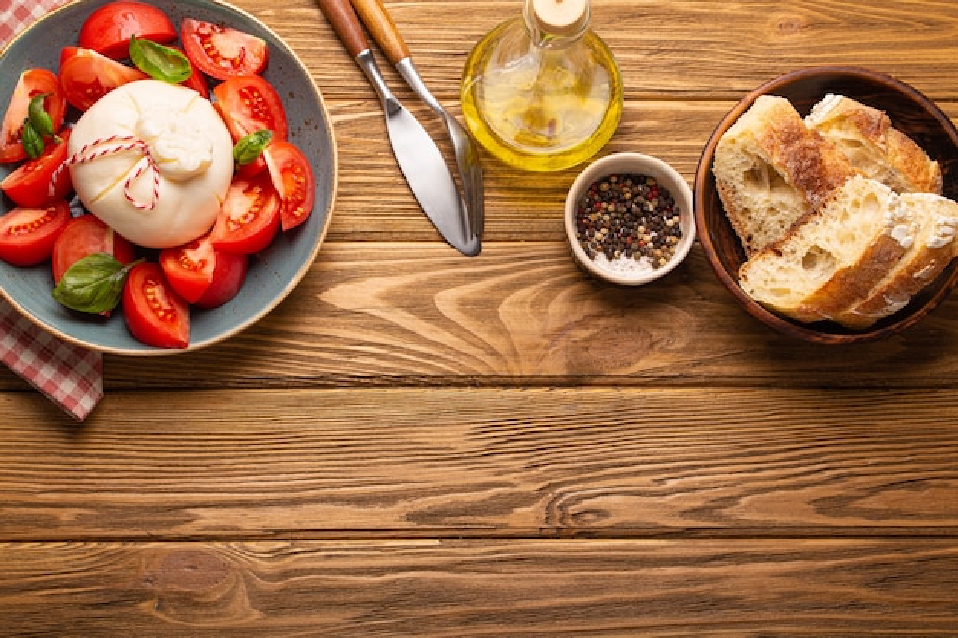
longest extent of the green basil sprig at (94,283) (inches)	2.2
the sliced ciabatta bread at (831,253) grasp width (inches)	2.3
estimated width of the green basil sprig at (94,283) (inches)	1.3
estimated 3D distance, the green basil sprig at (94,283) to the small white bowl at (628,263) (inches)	12.9
